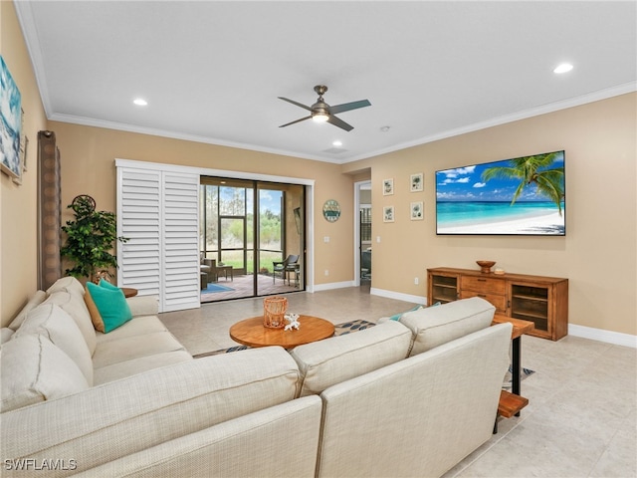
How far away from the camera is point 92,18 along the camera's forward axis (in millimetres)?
2459

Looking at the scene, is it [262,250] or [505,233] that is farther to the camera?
[262,250]

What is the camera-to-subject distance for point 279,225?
6.71 metres

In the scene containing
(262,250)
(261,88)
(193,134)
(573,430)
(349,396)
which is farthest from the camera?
(262,250)

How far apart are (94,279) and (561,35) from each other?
561cm

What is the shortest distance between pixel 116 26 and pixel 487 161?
4.55 metres

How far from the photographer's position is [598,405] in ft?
7.83

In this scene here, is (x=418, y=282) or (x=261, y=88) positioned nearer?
(x=261, y=88)

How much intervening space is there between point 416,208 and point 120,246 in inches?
183

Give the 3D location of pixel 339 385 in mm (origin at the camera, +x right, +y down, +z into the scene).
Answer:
(73, 501, 1135)

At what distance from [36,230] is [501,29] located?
4458 millimetres

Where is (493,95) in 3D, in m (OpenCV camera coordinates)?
(2.01, -1.65, 3.82)

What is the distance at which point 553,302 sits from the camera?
372cm

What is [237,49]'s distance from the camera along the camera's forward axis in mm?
2842

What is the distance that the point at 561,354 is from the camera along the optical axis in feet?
11.0

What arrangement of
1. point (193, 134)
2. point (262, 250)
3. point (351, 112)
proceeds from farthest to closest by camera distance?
point (262, 250)
point (193, 134)
point (351, 112)

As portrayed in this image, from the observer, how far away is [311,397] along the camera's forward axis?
1.06m

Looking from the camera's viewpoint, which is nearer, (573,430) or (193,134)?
(573,430)

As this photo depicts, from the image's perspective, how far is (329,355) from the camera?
118cm

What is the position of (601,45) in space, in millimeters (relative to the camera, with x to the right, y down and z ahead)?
(2381, -1628, 2799)

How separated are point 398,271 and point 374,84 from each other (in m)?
3.48

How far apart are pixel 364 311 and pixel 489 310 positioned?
3.39m

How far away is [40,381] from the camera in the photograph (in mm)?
870
